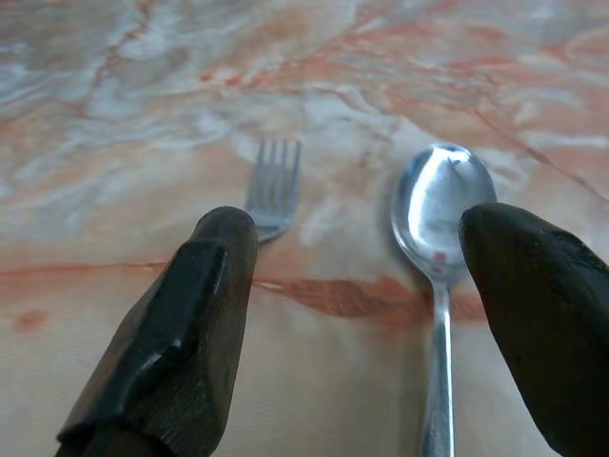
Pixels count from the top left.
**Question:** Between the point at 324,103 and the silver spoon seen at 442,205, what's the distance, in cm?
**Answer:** 11.4 centimeters

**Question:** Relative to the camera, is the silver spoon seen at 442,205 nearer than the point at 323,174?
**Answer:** yes

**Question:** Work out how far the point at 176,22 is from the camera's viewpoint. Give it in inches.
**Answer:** 14.0 inches

